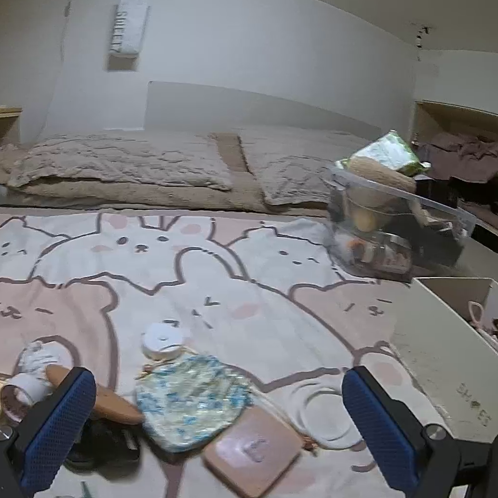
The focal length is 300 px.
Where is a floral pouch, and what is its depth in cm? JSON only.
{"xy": [193, 399], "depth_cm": 26.7}
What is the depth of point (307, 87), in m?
1.074
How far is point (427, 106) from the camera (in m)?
1.102
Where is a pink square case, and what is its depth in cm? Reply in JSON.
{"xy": [252, 454], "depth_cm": 22.1}
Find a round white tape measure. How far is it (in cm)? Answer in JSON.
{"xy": [162, 340], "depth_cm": 34.8}
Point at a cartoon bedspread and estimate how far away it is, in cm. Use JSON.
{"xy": [209, 253], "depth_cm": 57.4}
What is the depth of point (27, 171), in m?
0.663
